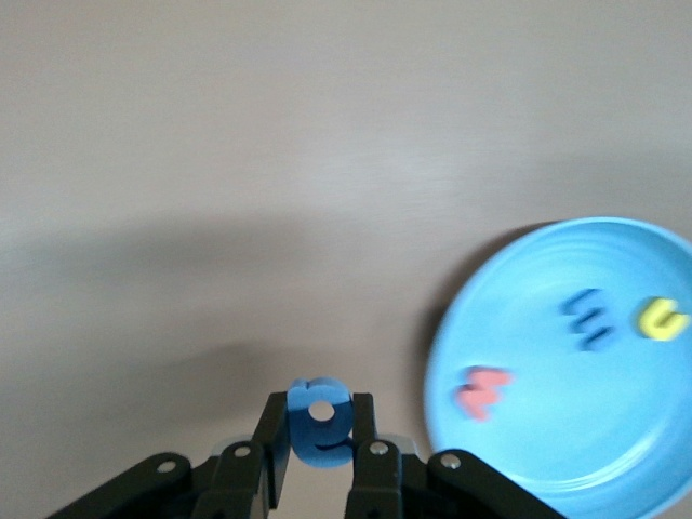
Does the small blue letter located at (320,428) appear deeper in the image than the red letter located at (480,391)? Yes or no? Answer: No
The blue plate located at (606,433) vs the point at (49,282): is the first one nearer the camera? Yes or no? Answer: No
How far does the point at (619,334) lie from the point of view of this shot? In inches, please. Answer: 10.5 inches
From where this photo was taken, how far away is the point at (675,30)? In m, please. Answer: 0.252 meters
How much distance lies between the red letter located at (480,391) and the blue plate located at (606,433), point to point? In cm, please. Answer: 9.6 centimeters
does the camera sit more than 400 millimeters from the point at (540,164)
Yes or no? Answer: No
